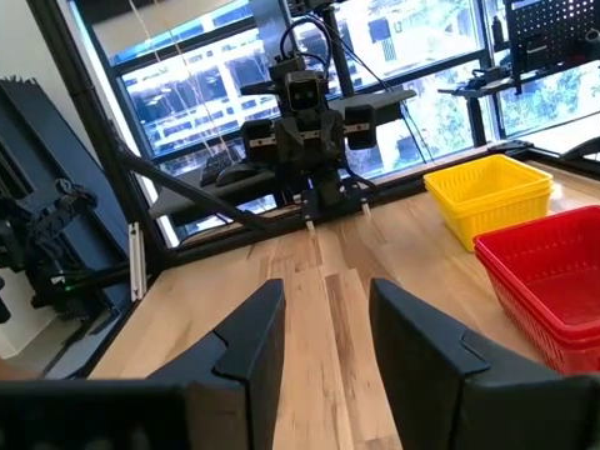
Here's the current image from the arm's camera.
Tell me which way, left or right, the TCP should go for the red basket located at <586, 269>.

right

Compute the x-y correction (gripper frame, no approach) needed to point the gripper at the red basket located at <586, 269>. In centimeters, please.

right by 27.6 centimeters, down by 12.0 centimeters

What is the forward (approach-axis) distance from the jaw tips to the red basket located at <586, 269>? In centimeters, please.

25.4 centimeters

